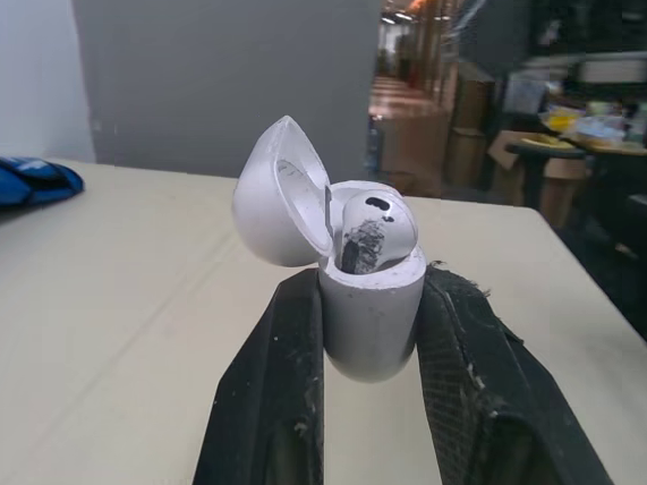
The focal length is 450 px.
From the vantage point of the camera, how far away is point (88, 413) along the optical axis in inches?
10.10

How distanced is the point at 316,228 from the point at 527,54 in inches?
4.08

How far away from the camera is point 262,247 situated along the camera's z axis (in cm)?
8.3

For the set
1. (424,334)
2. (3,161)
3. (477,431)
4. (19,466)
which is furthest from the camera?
(3,161)

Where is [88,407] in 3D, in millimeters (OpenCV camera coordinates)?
(-137, 96, 260)

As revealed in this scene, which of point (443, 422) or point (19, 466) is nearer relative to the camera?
point (443, 422)

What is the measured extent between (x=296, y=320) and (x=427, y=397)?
2.9 cm

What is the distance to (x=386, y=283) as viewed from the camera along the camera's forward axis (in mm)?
77

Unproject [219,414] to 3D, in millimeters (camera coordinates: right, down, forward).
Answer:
(-14, 24, 61)

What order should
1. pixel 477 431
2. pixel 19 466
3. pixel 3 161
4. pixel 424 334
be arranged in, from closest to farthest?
pixel 477 431
pixel 424 334
pixel 19 466
pixel 3 161

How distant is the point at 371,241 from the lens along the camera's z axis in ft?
0.265

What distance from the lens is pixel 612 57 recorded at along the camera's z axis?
13.5 centimetres

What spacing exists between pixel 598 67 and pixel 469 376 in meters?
0.126

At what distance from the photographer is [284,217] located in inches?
2.99

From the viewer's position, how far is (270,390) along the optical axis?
2.43 inches

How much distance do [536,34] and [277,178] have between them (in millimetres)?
108

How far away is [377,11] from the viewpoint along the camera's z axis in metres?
0.777

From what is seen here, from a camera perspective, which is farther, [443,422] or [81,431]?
[81,431]

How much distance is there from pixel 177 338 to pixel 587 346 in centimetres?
31.0

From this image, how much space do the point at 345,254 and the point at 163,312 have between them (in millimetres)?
310

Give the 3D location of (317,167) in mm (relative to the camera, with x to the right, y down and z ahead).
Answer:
(-1, -16, 93)

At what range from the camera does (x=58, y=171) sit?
575 millimetres

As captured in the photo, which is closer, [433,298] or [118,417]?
[433,298]
